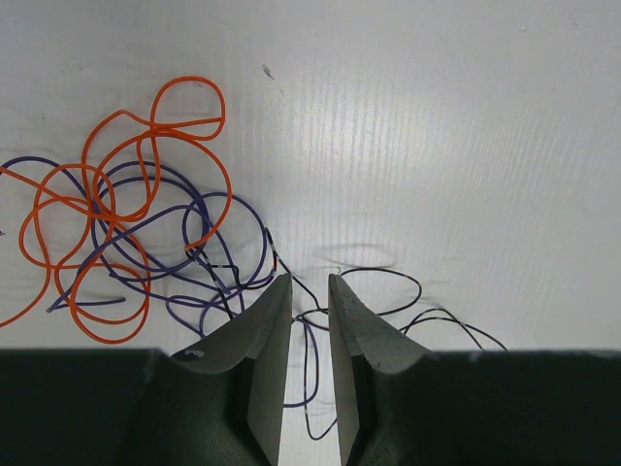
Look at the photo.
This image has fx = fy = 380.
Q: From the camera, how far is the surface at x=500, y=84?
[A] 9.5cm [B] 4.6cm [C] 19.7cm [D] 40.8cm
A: [C] 19.7cm
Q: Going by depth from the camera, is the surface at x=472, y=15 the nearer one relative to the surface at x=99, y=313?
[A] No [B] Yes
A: [B] Yes
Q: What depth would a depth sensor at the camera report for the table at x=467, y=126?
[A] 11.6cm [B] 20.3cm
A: [B] 20.3cm
